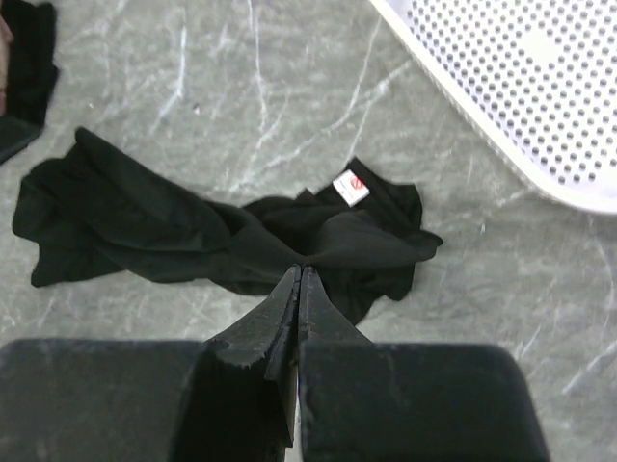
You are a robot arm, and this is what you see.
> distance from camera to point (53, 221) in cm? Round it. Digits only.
50
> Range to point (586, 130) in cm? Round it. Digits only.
35
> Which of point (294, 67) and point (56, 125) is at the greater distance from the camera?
point (56, 125)
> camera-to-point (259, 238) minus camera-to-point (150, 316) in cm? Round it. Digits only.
-6
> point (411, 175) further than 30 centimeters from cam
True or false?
true
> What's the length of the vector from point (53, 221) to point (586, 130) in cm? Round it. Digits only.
62
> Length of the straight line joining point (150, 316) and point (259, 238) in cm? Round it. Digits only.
18
